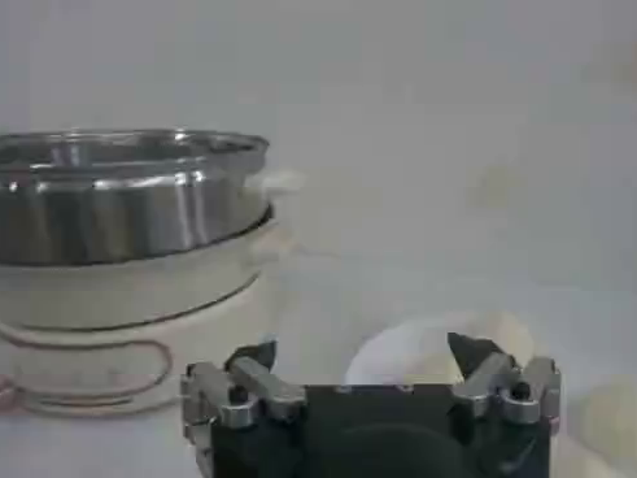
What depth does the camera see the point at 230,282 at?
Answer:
Approximately 389 millimeters.
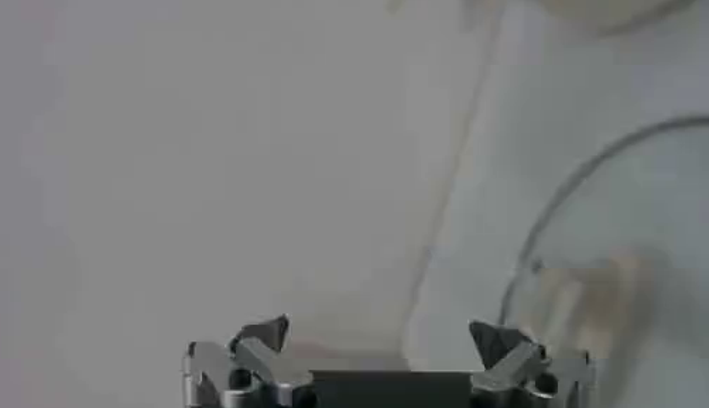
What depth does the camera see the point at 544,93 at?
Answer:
Approximately 459 millimeters.
